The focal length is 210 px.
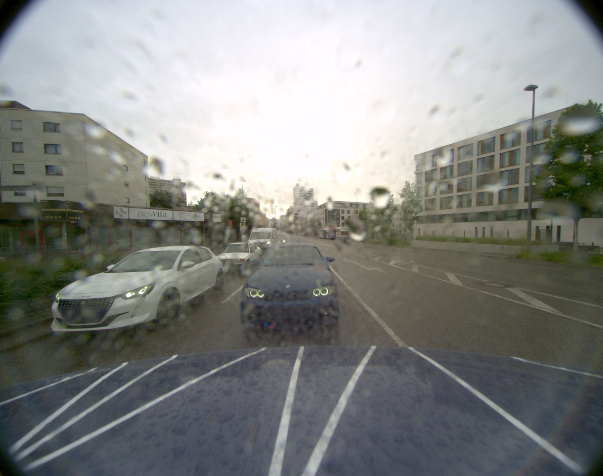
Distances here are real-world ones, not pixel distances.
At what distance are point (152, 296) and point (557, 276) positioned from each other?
499 inches

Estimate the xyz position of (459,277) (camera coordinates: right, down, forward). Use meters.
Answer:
(5.89, 1.38, 7.94)

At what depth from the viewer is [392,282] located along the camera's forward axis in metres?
7.36

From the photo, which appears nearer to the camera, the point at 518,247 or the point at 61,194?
the point at 518,247

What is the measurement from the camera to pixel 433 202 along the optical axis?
48.2 metres

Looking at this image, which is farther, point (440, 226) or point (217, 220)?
point (440, 226)

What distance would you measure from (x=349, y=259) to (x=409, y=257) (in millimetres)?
4426

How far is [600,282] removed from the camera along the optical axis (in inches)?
269

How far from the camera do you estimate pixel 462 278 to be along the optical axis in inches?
307

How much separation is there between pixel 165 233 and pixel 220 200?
26.1 meters

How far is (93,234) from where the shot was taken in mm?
16012

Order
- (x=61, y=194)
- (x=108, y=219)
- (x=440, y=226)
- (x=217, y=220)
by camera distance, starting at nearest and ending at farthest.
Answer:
(x=108, y=219) < (x=217, y=220) < (x=61, y=194) < (x=440, y=226)

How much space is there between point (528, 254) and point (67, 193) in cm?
4656

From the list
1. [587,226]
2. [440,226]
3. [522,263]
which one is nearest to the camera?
[522,263]

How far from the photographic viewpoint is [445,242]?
18.5 m

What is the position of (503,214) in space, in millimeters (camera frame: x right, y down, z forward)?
(36489, -4768, 38525)

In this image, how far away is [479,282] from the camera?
7.04m

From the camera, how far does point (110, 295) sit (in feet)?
11.4

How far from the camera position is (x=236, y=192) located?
44.8 meters

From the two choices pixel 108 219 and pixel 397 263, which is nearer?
pixel 397 263

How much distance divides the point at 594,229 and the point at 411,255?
3762cm

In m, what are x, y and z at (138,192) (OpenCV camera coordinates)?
(-30.54, -8.83, 39.26)

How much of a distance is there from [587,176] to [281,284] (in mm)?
17579
